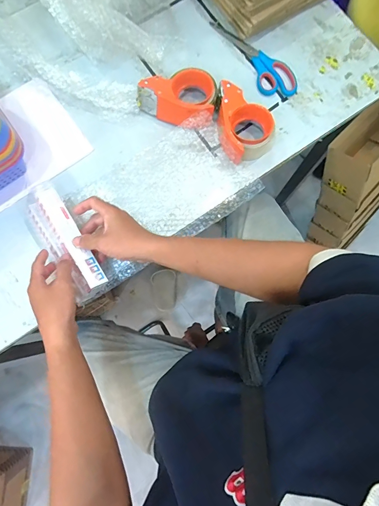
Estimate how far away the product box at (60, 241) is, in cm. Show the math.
Edges: (32, 191), (90, 291)
Actual size across the view ≈ 19.2 cm
Apparent size = √((90 - 32)² + (291 - 191)²) = 116 px
Focal length ≈ 330 px
Depth = focal length × actual size / apparent size = 330 × 19.2 / 116 = 54.6 cm
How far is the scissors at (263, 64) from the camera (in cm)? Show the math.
Edges: (210, 22), (296, 92)
Actual size across the view ≈ 23.0 cm
Apparent size = √((296 - 210)² + (92 - 22)²) = 111 px
Depth = focal length × actual size / apparent size = 330 × 23.0 / 111 = 68.4 cm
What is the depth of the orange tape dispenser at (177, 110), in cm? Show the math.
Edges: (137, 97), (216, 97)
Actual size across the view ≈ 15.1 cm
Apparent size = 216 - 137 = 79 px
Depth = focal length × actual size / apparent size = 330 × 15.1 / 79 = 63.1 cm
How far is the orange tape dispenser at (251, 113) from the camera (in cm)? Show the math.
Edges: (237, 85), (237, 164)
Actual size across the view ≈ 14.8 cm
Apparent size = 164 - 85 = 79 px
Depth = focal length × actual size / apparent size = 330 × 14.8 / 79 = 61.8 cm
